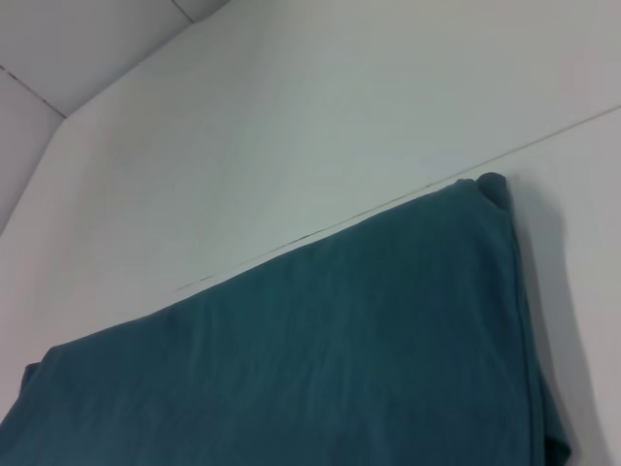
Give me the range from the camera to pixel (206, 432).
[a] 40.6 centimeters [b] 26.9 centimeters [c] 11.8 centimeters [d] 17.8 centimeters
a
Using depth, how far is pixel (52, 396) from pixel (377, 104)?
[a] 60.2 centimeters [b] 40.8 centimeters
b
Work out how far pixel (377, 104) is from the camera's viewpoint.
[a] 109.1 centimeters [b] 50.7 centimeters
b
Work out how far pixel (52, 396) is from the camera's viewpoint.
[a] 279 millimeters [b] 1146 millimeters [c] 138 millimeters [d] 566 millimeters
d
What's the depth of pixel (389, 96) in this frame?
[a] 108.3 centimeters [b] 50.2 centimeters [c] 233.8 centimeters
b
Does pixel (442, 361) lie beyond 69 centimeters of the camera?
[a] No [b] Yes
a
